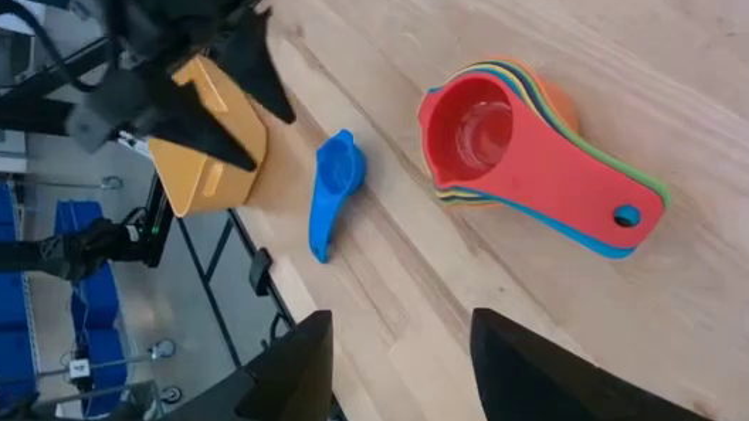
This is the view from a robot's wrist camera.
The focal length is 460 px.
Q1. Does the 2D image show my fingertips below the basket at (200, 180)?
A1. yes

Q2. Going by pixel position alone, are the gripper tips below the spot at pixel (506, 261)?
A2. yes

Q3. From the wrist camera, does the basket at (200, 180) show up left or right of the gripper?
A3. left

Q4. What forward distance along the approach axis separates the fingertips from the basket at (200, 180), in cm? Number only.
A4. 39.2

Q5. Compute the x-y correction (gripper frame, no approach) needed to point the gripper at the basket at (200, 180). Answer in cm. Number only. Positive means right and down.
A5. -17.7, 4.8

